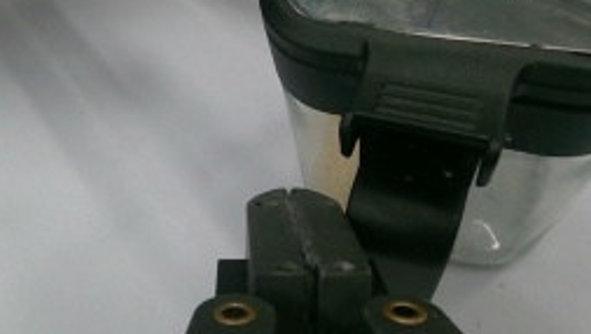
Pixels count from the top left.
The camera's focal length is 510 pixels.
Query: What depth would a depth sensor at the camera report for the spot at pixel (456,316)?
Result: 14.9 centimetres
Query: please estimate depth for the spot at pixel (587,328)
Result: 14.3 centimetres
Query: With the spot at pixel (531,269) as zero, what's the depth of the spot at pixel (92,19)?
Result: 8.4 centimetres
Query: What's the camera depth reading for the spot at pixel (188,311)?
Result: 16.1 centimetres
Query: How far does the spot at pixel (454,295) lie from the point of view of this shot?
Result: 15.2 centimetres
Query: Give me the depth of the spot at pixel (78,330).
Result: 16.3 centimetres
